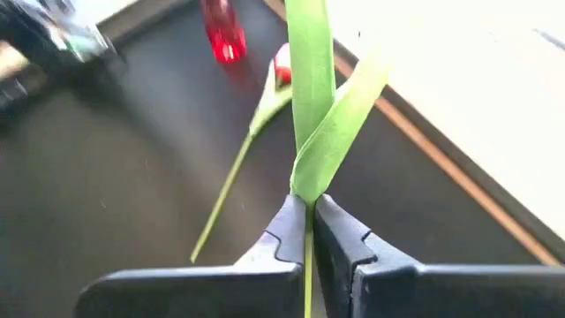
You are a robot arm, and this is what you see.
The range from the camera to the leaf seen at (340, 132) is 0.100 m.
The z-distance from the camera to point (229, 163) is 0.397 m.
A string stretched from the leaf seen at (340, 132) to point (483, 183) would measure 0.334 m.
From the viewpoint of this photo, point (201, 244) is 0.362 m away.
